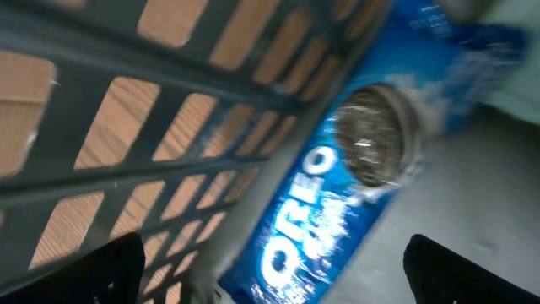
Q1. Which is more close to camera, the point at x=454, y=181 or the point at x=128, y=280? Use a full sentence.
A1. Measured from the camera, the closer of the point at x=454, y=181 and the point at x=128, y=280 is the point at x=128, y=280.

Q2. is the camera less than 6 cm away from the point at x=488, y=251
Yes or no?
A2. No.

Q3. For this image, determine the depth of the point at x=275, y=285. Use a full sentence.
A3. From the viewpoint of this photo, the point at x=275, y=285 is 16.3 cm away.

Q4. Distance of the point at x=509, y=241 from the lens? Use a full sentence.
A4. The camera depth at the point at x=509, y=241 is 13.4 cm.

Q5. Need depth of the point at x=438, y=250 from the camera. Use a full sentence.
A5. The point at x=438, y=250 sits 7.9 cm from the camera.

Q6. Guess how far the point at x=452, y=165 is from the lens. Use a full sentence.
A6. In this image, the depth of the point at x=452, y=165 is roughly 13.9 cm.

